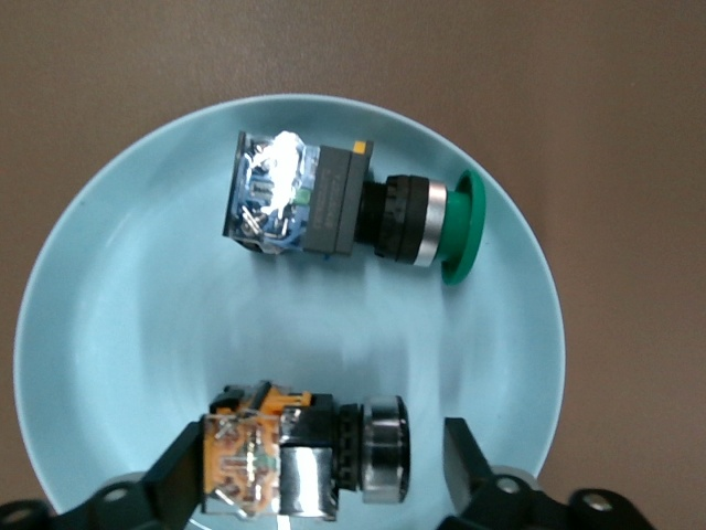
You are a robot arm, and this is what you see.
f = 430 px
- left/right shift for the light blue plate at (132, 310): left by 7.1 cm
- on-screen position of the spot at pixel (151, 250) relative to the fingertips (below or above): above
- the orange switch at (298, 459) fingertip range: 3.3 cm
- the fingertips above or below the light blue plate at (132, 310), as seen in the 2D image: below
